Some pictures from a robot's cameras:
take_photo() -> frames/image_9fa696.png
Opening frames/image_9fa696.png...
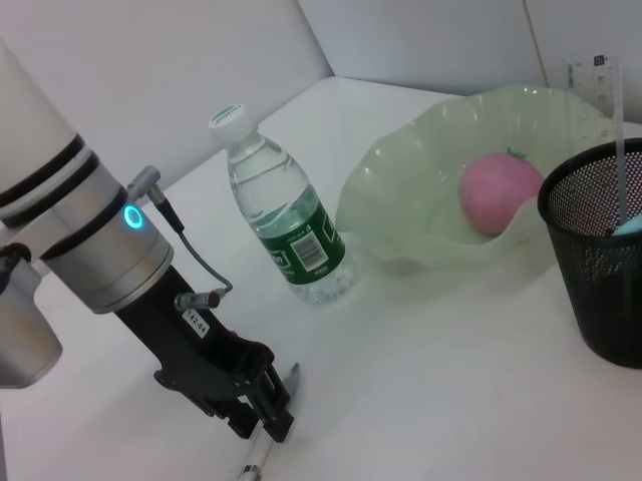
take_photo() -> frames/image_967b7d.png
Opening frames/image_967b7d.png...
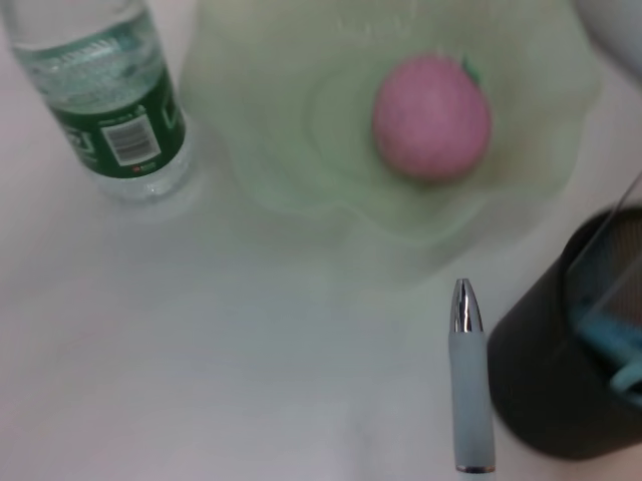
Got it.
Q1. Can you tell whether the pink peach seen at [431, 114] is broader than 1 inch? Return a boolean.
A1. true

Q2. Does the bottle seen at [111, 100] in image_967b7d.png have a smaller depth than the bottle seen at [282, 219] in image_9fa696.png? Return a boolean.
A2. true

